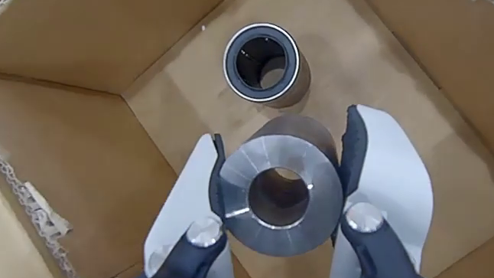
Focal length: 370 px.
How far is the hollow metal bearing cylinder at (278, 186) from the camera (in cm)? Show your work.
Real span ≈ 3.3 cm
Opposite edges: (222, 194), (339, 178)
Span in pixels = √((339 − 222)² + (194 − 178)²) = 118 px
Depth = focal length × real span ÷ span in pixels = 370 × 3.3 ÷ 118 = 10.3 cm
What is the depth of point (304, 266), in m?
0.301
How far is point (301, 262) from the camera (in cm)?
30.2
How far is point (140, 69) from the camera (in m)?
0.319
